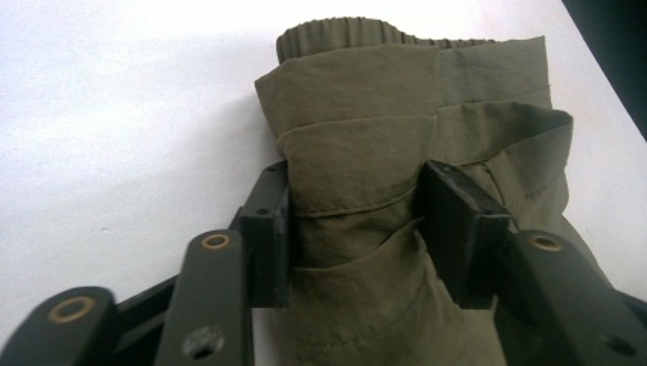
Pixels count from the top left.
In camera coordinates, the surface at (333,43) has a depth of 8.9 cm.
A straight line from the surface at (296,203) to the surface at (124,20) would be 8.2 cm long.
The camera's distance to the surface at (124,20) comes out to 10.3 cm.
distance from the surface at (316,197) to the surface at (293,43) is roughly 4.2 cm
